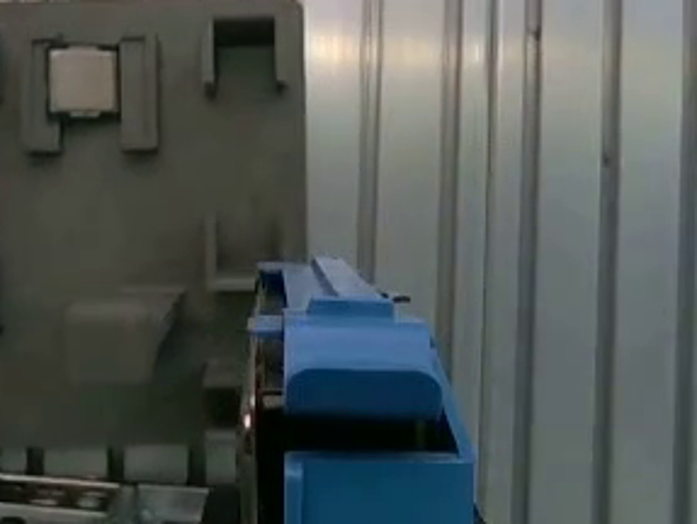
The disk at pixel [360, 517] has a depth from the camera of 11.3 centimeters.
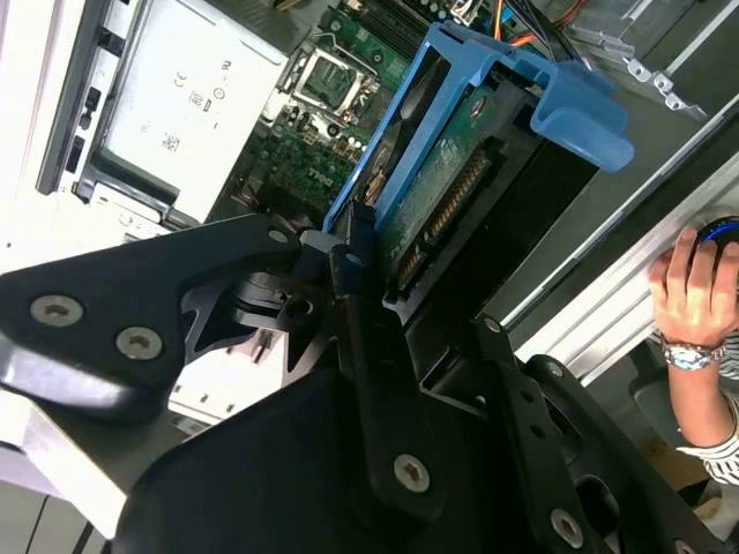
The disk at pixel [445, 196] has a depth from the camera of 11.5 centimeters.
